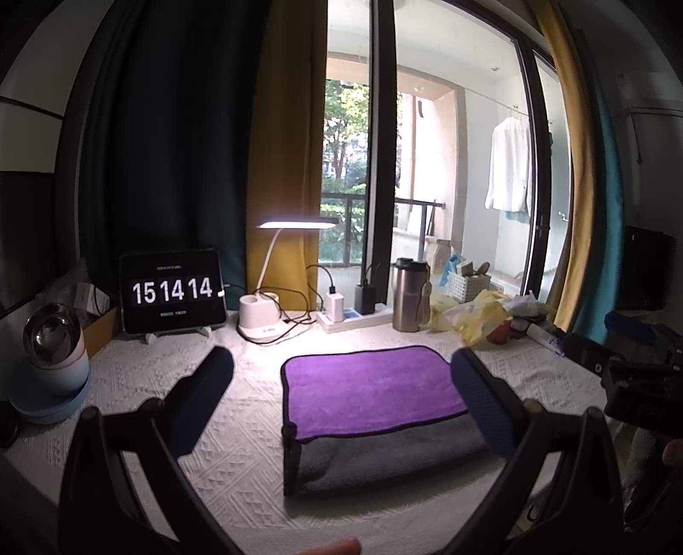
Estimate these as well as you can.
- If I drew a straight line from the steel tumbler at 410,294 to the folded towel at 372,393, how long would it be? Reply in plain English.
- They're about 0.259 m apart.
- If I drew a straight line from the lit desk lamp at 295,223 to the tablet clock at 171,290, how long would it be? Reply in plain English.
- They're about 0.325 m apart.
- If I drew a straight line from point 116,313 to the power strip at 354,315, how long would it be? Reply in plain English.
- They're about 0.563 m apart.
